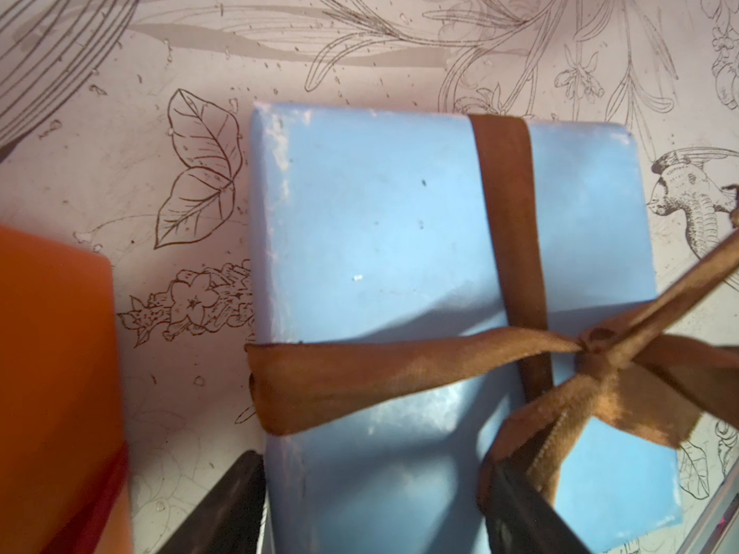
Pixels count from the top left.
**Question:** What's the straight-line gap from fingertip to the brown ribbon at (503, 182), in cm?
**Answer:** 8.6 cm

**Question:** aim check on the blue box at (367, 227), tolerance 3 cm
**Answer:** no

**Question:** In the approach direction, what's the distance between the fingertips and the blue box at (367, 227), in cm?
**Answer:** 2.5 cm

